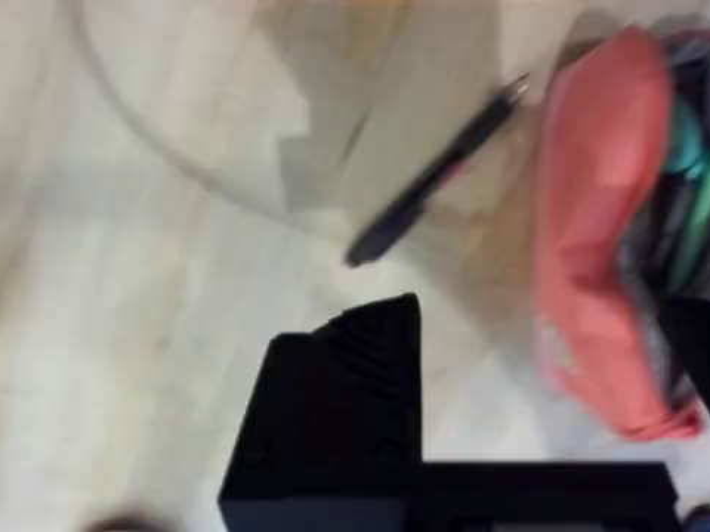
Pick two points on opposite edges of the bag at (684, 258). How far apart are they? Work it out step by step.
Real span ≈ 19.9 cm
Opposite edges: (675, 437), (697, 31)
Span in the image = √((697 − 675)² + (437 − 31)²) = 407 px
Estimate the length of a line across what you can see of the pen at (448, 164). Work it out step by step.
Real span ≈ 13.9 cm
Opposite edges: (351, 265), (527, 84)
Span in the image = √((527 − 351)² + (265 − 84)²) = 252 px
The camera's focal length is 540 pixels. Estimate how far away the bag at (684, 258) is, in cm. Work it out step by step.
Depth = focal length × real span ÷ span in the image = 540 × 19.9 ÷ 407 = 26.4 cm
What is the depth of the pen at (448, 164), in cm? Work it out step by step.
Depth = focal length × real span ÷ span in the image = 540 × 13.9 ÷ 252 = 29.8 cm
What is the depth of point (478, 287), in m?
0.337
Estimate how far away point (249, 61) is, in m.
0.265
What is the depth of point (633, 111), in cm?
22.3
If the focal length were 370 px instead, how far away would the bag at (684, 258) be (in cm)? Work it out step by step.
Depth = focal length × real span ÷ span in the image = 370 × 19.9 ÷ 407 = 18.1 cm
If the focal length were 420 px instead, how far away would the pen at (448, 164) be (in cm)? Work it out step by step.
Depth = focal length × real span ÷ span in the image = 420 × 13.9 ÷ 252 = 23.2 cm
